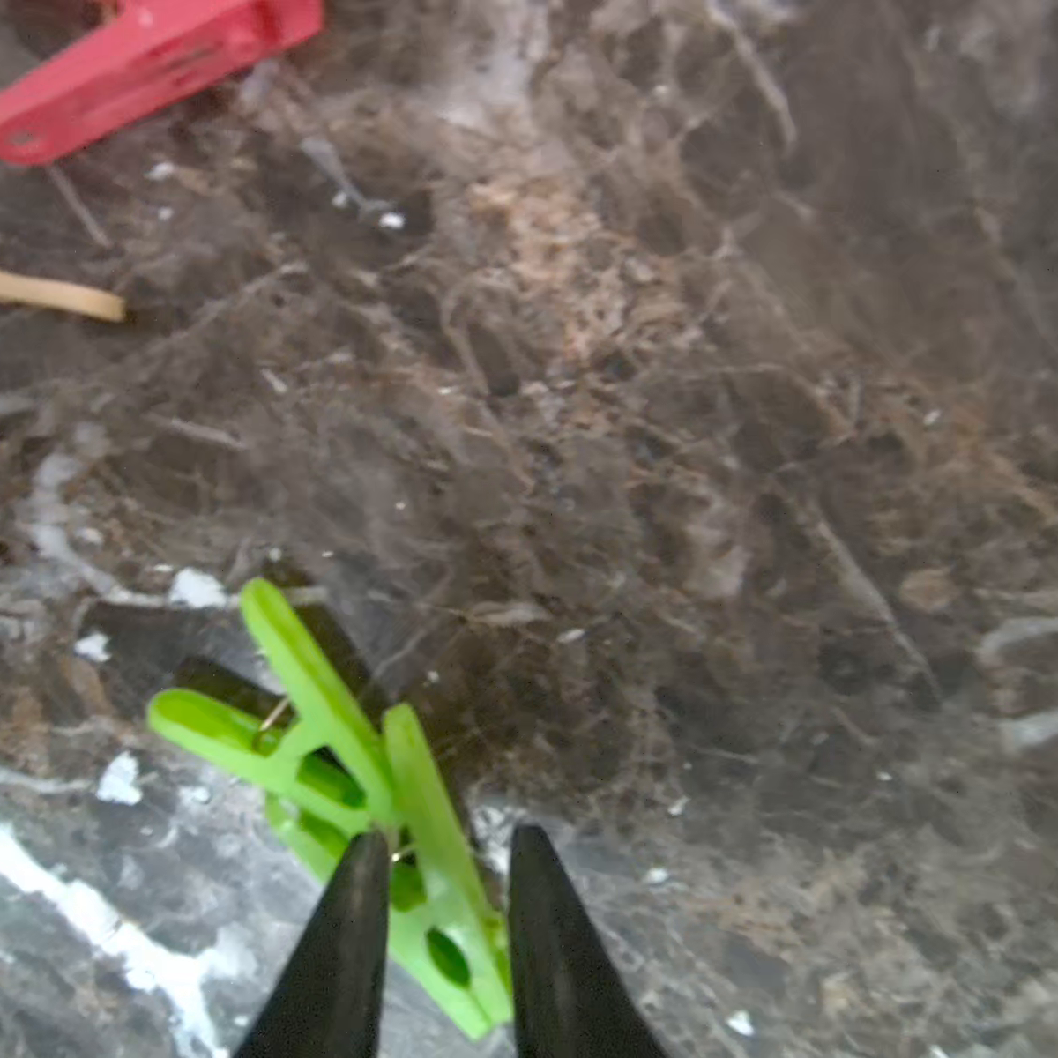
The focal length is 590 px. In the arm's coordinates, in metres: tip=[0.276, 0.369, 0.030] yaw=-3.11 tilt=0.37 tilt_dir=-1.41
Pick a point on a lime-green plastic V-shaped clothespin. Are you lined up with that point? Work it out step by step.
Lime-green plastic V-shaped clothespin: pixel (387, 791)
Going straight down, the gripper lands at: (450, 842)
Gap right in the picture ≈ -0.011 m
Gap up in the picture ≈ 0.007 m
Picture right, in the arm's axes = (cos(yaw), sin(yaw)) = (cos(-3.11), sin(-3.11)) = (-1.000, -0.032)
Picture up, in the arm's axes = (-sin(yaw), cos(yaw)) = (0.032, -1.000)
Move = gap right * picture right + gap up * picture up = -0.011 * (-1.000, -0.032) + 0.007 * (0.032, -1.000) = (0.011, -0.007) m
New position = tip + move = (0.276, 0.369) + (0.011, -0.007) = (0.287, 0.362) m
Length of the move = sqrt(0.011^2 + (-0.007)^2) = 0.013 m
Lined up (within 0.02 m)? 0.013 < 0.02, so yes
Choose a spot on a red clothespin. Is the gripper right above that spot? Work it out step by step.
Red clothespin: pixel (169, 46)
Going straight down, the gripper lands at: (450, 842)
Gap right in the picture ≈ -0.042 m
Gap up in the picture ≈ 0.117 m
Picture right, in the arm's axes = (cos(yaw), sin(yaw)) = (cos(-3.11), sin(-3.11)) = (-1.000, -0.032)
Picture up, in the arm's axes = (-sin(yaw), cos(yaw)) = (0.032, -1.000)
Move = gap right * picture right + gap up * picture up = -0.042 * (-1.000, -0.032) + 0.117 * (0.032, -1.000) = (0.046, -0.116) m
New position = tip + move = (0.276, 0.369) + (0.046, -0.116) = (0.322, 0.253) m
Length of the move = sqrt(0.046^2 + (-0.116)^2) = 0.125 m
Lined up (within 0.02 m)? 0.125 >= 0.02, so no
